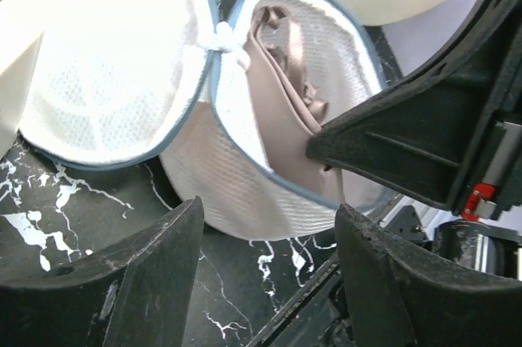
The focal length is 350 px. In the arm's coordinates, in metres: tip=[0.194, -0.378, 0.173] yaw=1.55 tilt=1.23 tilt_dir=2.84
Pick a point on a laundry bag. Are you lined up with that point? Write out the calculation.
Laundry bag: at (146, 85)
Spot straight below the gripper: (146, 233)
Offset right in the image: about -0.035 m
Offset up in the image: about 0.082 m
Image right, in the arm's axes = (cos(yaw), sin(yaw)) = (cos(1.55), sin(1.55)) = (0.021, 1.000)
Image up, in the arm's axes = (-sin(yaw), cos(yaw)) = (-1.000, 0.021)
Move = offset right * image right + offset up * image up = -0.035 * (0.021, 1.000) + 0.082 * (-1.000, 0.021) = (-0.083, -0.033) m
Goal = tip + move = (0.194, -0.378) + (-0.083, -0.033) = (0.111, -0.411) m
Distance to move = sqrt((-0.083)^2 + (-0.033)^2) = 0.089 m
Lined up (within 0.02 m)? 0.089 >= 0.02, so no
